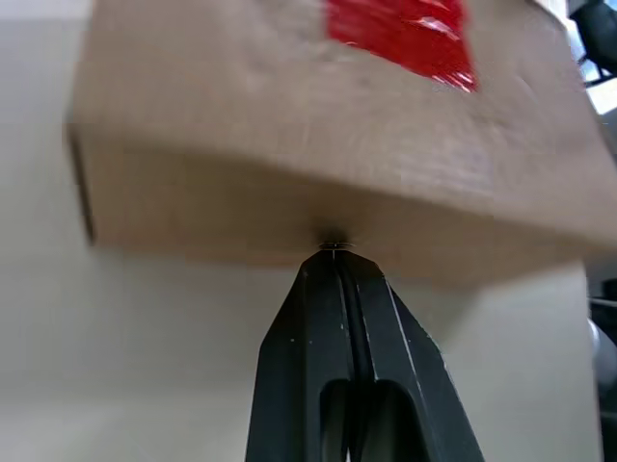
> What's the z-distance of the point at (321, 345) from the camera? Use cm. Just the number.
6.1
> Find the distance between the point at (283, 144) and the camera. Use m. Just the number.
0.063
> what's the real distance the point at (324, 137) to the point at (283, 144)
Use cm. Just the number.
0.8
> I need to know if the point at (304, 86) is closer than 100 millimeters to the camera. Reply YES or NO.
YES
